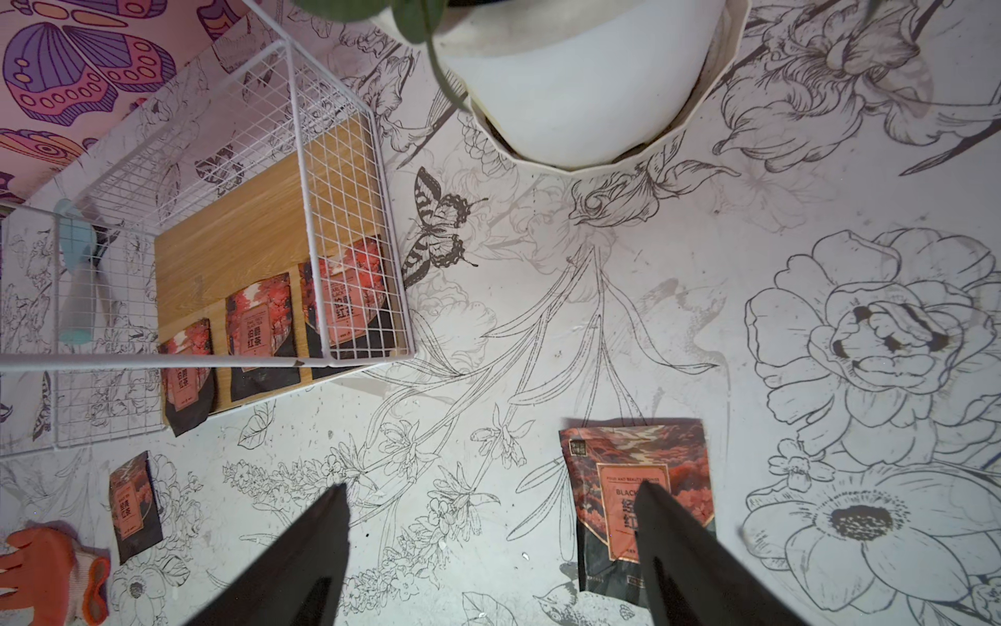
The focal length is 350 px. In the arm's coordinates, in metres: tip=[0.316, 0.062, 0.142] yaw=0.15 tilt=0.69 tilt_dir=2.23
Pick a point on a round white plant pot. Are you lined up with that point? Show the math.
Round white plant pot: at (578, 74)
Where the gripper would land if it went straight down: (573, 423)
Offset right in the image ≈ 0.021 m
Offset up in the image ≈ 0.134 m
Image right, in the arm's axes = (cos(yaw), sin(yaw)) = (cos(0.15), sin(0.15)) = (0.989, 0.149)
Image up, in the arm's axes = (-sin(yaw), cos(yaw)) = (-0.149, 0.989)
Move = offset right × image right + offset up × image up = 0.021 × (0.989, 0.149) + 0.134 × (-0.149, 0.989) = (0.001, 0.136) m
New position = tip + move = (0.316, 0.062) + (0.001, 0.136) = (0.317, 0.198) m
Distance to move = √(0.001² + 0.136²) = 0.136 m
Lined up (within 0.02 m)? 0.136 ≥ 0.02, so no
